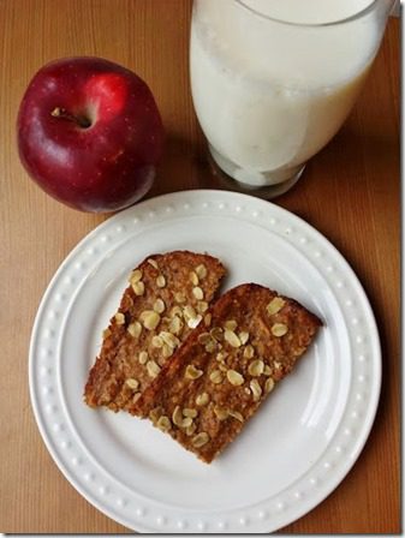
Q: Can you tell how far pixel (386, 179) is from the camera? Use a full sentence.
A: Seen from the camera, pixel (386, 179) lies at a depth of 0.673 m.
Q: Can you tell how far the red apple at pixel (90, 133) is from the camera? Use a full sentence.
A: Seen from the camera, the red apple at pixel (90, 133) lies at a depth of 0.602 m.
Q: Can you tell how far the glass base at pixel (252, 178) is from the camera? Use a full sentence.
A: Seen from the camera, the glass base at pixel (252, 178) lies at a depth of 0.653 m.
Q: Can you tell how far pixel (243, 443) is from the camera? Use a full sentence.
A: Seen from the camera, pixel (243, 443) lies at a depth of 0.615 m.
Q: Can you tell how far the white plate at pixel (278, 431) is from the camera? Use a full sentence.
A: Seen from the camera, the white plate at pixel (278, 431) lies at a depth of 0.617 m.
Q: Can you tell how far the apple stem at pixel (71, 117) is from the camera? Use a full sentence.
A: Seen from the camera, the apple stem at pixel (71, 117) lies at a depth of 0.607 m.
